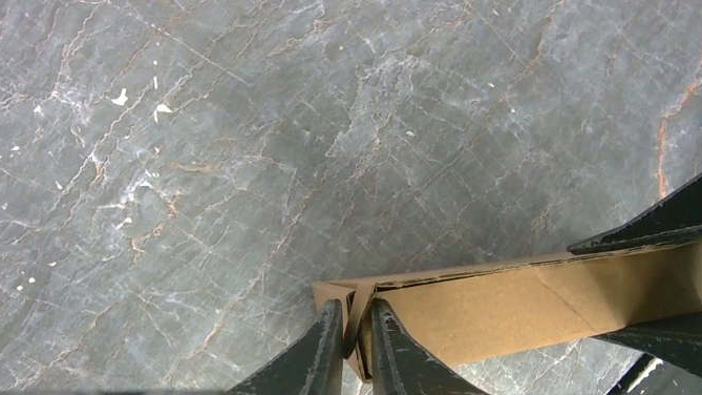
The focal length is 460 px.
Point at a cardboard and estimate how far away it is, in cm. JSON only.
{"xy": [480, 312], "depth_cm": 15.7}
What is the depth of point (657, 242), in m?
0.15
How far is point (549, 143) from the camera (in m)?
0.33
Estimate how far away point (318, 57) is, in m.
0.30
